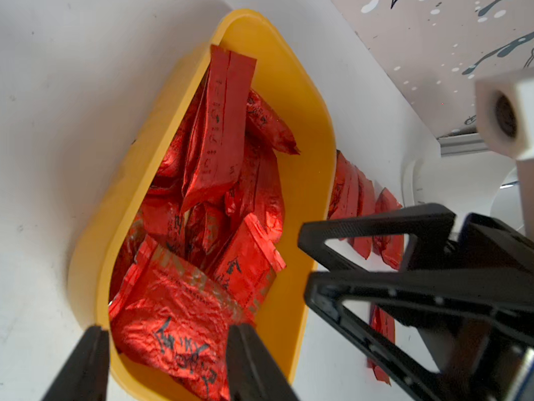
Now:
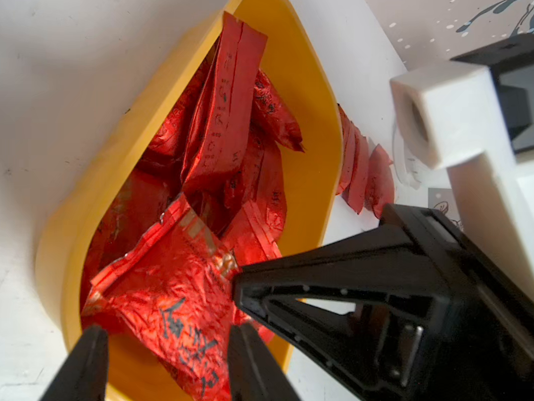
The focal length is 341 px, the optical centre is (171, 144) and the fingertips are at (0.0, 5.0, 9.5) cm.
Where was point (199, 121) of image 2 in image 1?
[195, 143]
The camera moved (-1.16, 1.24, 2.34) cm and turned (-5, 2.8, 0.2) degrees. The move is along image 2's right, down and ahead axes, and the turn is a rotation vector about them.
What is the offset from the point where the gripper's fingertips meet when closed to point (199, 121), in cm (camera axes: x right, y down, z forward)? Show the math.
In image 1: (195, 143)
Lens distortion: small, but non-square pixels can throw off triangulation
Depth by eye ≈ 20.0 cm
Right of the camera ≈ 1.6 cm
Down from the camera ≈ -1.2 cm
Offset = (right, down, depth) - fingertips = (1.6, -1.2, 20.0) - (0.0, 5.0, 9.5) = (1.6, -6.2, 10.5) cm
Between the fingers? no
